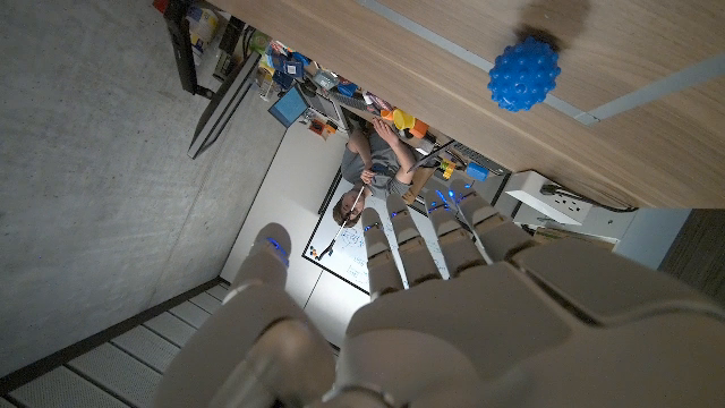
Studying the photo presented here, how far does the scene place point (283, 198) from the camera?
7.564 feet

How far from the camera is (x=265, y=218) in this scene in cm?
232.8

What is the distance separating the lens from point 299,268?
7.699 feet

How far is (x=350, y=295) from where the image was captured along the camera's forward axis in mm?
2347
